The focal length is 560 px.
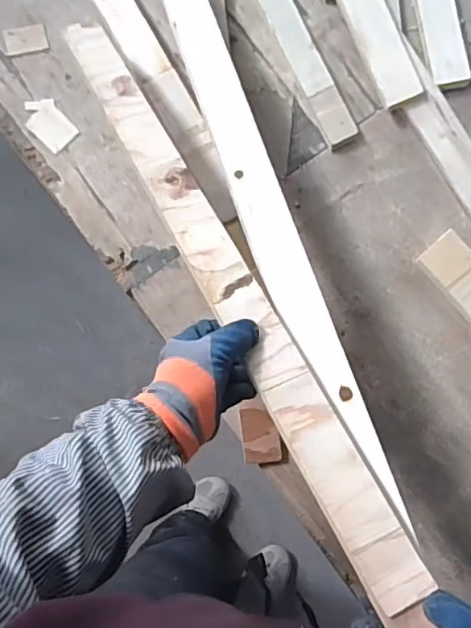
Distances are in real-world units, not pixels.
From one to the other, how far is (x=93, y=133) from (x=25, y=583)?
615 millimetres

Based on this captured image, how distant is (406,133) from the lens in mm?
799

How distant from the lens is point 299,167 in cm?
78.8

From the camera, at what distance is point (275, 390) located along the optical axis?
485 millimetres

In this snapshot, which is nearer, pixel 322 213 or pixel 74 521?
pixel 74 521

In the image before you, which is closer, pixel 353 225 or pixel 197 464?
pixel 353 225

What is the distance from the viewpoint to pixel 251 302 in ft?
1.750

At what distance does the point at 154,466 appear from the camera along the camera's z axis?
38.5cm

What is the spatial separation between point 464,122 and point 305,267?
392 millimetres

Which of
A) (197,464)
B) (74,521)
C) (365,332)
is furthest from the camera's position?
(197,464)

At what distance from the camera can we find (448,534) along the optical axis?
0.665 meters

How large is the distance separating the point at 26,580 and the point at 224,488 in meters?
0.964

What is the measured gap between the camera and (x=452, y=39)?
822mm

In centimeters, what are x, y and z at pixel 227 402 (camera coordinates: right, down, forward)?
(-0.7, 8.8, 51.9)

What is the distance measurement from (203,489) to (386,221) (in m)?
0.734

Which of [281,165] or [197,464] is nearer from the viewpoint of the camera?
[281,165]

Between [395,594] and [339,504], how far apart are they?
8.1cm

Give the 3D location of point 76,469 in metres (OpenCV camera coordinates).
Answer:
(-0.106, 0.106, 0.358)

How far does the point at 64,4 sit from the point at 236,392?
58.6cm

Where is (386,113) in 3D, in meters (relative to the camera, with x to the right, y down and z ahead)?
(0.197, -0.245, 0.805)

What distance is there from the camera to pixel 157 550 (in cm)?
70.6

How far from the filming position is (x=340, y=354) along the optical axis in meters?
0.522

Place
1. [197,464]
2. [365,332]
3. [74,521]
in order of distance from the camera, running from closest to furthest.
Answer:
[74,521]
[365,332]
[197,464]
